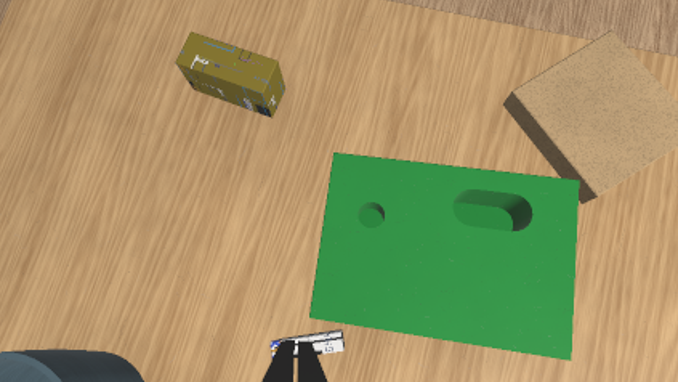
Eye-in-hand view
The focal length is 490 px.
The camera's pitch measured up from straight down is 15 deg.
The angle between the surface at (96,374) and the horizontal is 87 deg.
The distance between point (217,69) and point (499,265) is 9 in.
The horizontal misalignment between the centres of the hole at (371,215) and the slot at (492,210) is 3 in.
